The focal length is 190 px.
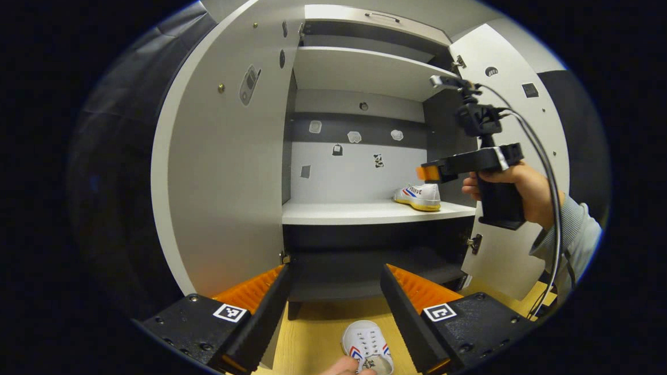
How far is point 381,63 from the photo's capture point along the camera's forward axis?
0.374 metres

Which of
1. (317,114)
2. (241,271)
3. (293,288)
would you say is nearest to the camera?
(241,271)

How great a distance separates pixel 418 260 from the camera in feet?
1.481

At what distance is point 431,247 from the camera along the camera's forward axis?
52.3 centimetres

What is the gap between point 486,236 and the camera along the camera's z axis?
0.288 m

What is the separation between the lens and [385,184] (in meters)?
0.601

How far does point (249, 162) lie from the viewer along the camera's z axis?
0.166 meters

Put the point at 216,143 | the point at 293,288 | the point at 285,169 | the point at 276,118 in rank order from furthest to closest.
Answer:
the point at 285,169 > the point at 293,288 > the point at 276,118 > the point at 216,143

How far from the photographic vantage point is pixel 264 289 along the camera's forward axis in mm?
99

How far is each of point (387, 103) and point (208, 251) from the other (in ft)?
2.245

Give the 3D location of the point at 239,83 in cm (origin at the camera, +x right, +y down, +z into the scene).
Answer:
(-7.7, -9.6, 11.2)

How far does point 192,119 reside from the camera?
0.069m

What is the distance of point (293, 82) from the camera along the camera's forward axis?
0.433 metres

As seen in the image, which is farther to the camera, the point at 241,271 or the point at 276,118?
the point at 276,118

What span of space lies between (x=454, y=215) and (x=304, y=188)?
0.434 metres

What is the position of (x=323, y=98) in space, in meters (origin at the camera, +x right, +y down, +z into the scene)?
(-0.035, -0.337, 0.545)

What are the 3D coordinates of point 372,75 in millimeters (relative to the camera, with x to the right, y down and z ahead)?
(116, -384, 444)

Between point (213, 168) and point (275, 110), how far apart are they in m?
0.176

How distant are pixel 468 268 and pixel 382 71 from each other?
25.65 inches

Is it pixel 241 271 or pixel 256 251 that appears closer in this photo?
pixel 241 271

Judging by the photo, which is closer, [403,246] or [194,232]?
[194,232]

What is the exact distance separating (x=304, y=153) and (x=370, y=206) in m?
0.274

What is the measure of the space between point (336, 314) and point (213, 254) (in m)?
0.431
